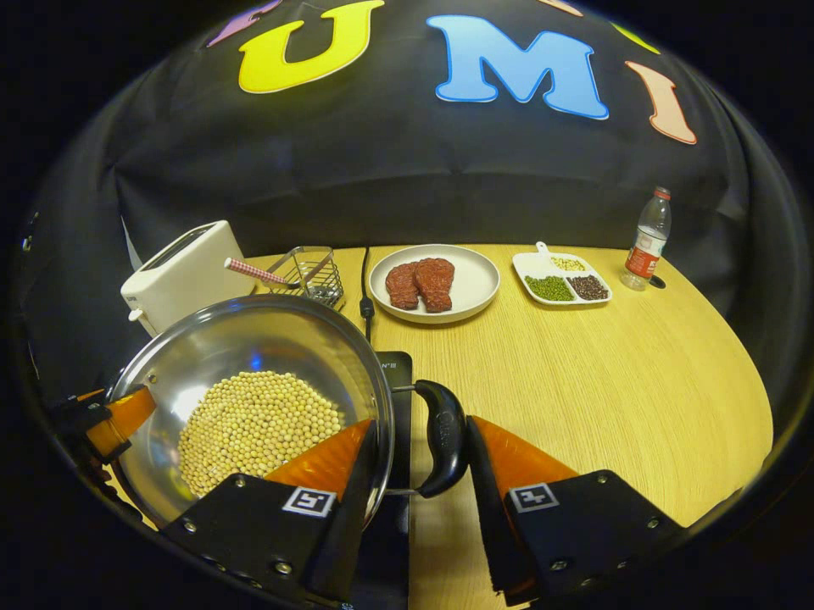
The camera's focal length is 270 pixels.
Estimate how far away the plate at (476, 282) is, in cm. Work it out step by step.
Actual size: about 20.3 cm
Edge pixels: (369, 283), (498, 283)
Apparent size = 498 - 369 = 129 px
Depth = focal length * actual size / apparent size = 270 * 20.3 / 129 = 42.5 cm
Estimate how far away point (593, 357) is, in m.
0.296
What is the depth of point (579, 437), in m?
0.216
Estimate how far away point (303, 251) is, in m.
0.386
